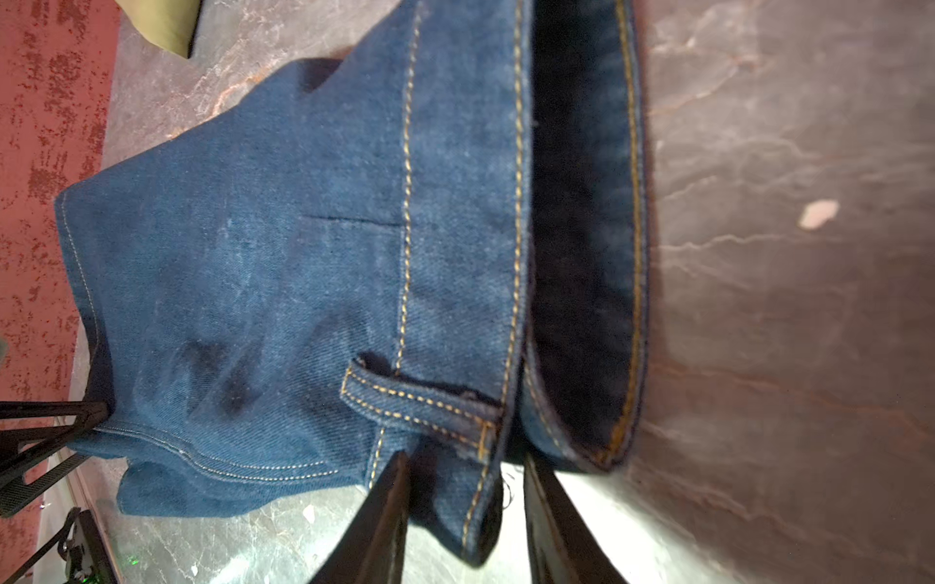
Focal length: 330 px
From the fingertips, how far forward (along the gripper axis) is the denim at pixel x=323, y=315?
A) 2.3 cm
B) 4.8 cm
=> B
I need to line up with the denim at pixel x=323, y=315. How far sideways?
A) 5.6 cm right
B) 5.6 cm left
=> B
